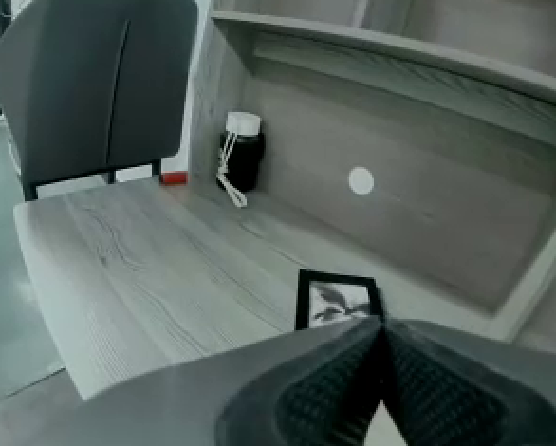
At what distance from the camera does the spot at pixel [203, 211] appear?
It's 54.4 cm away.
What's the distance to the spot at pixel [226, 342] from the camera position?
Roughly 32.1 cm.
Taking the spot at pixel [279, 272] as the reference, how far behind it is the spot at pixel [160, 158] in depth?
33.2 cm behind.
Quick one: depth of the spot at pixel [363, 245]?
Maybe 50.9 cm.
Quick check: how far is the spot at pixel [226, 342] from the spot at pixel [363, 245]?
Roughly 29.5 cm.
Camera-to-spot at pixel [278, 270] range?
About 43.2 cm from the camera.
is the camera less than 19 cm away from the spot at pixel [314, 260]
No.
how far apart the spot at pixel [160, 158] and the spot at pixel [314, 260]
The distance is about 52.2 cm.
